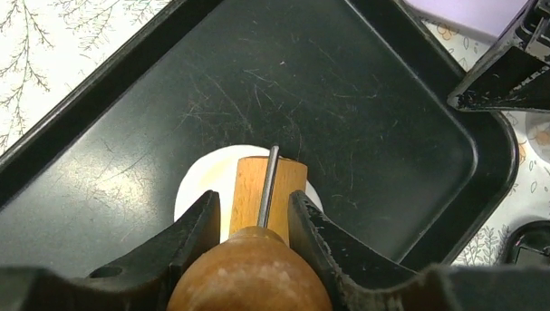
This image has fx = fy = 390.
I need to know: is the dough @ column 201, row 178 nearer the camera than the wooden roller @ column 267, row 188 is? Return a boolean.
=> false
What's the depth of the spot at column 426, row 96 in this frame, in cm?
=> 28.8cm
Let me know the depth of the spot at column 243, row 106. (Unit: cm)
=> 25.7cm
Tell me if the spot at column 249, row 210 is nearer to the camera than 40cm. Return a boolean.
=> true
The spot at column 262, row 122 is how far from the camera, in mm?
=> 259mm
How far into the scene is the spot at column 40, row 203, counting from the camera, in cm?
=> 22.8cm
